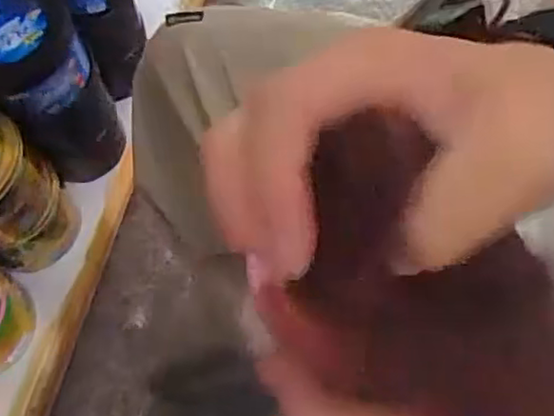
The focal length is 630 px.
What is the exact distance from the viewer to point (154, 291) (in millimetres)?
990

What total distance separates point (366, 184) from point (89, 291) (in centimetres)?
83.7

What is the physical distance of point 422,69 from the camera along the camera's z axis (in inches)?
6.98

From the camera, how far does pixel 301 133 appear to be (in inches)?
6.21

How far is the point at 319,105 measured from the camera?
0.16 metres

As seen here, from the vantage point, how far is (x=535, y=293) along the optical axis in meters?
0.20

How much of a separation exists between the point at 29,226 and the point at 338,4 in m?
0.71

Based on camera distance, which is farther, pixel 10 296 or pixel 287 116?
pixel 10 296

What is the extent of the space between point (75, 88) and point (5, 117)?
8.3cm

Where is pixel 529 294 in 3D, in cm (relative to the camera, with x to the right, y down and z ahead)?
(8.1, 2.8, 20.4)

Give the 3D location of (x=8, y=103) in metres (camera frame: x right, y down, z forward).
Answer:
(-0.292, -0.114, 0.680)

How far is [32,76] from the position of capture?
2.156 ft

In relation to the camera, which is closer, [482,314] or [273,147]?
[273,147]

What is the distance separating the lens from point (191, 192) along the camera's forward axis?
2.120 feet

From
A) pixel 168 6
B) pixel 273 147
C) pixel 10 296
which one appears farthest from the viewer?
pixel 168 6

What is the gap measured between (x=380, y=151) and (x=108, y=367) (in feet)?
2.80

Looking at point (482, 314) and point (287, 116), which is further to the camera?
point (482, 314)

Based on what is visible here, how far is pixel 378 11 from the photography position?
45.67 inches

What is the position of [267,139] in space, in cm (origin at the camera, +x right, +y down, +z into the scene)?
(-0.2, -1.7, 15.6)

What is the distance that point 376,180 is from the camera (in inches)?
6.73

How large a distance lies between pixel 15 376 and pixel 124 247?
0.24 meters

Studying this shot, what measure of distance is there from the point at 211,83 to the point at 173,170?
153 millimetres

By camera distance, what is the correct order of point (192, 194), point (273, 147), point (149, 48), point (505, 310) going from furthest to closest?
1. point (192, 194)
2. point (149, 48)
3. point (505, 310)
4. point (273, 147)
